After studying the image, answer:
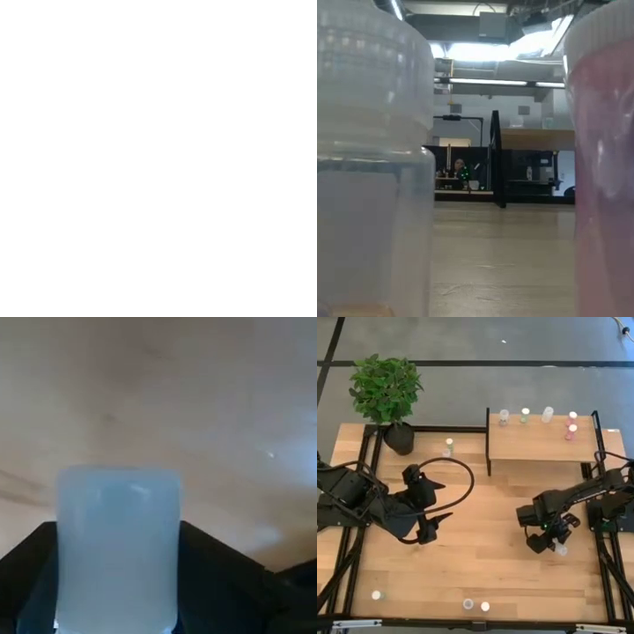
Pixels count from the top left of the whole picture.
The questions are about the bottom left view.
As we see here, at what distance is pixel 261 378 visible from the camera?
11.9 centimetres

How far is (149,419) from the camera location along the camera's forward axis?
12.7cm

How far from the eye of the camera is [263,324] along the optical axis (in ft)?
0.34

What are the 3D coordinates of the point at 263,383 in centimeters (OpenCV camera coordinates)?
(3.1, -2.8, 12.1)

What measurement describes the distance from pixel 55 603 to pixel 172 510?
36 millimetres

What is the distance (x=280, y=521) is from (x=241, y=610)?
12.8cm

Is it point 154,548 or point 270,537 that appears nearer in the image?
point 154,548

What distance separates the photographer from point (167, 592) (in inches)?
3.90

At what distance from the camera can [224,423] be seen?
5.27 inches

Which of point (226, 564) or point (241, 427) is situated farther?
point (241, 427)

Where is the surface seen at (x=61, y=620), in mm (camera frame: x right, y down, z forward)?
(-25, 37, 95)

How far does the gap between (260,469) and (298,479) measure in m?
0.02

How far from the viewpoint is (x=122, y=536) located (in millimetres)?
93

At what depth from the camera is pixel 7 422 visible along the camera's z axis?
11.9 centimetres

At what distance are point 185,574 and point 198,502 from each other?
75 millimetres

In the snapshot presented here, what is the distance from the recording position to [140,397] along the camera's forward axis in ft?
0.39

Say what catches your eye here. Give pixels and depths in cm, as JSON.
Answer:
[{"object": "small translucent medicine bottle", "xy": [118, 557], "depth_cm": 9.3}]

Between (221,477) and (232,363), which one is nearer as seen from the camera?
(232,363)
